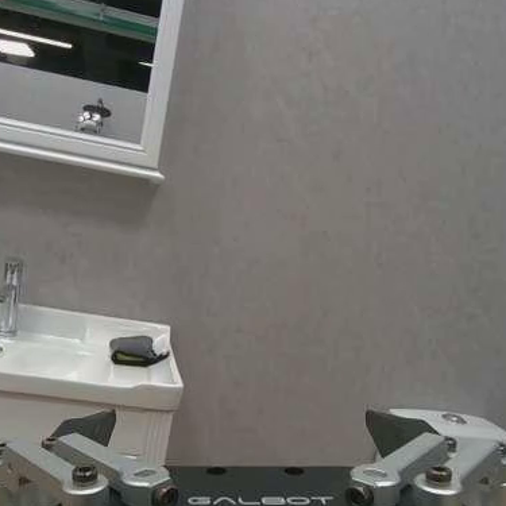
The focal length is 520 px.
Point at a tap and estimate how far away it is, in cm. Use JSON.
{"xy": [8, 294], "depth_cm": 124.7}
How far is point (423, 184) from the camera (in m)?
1.47
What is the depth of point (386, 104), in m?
1.42
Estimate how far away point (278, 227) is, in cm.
141.9
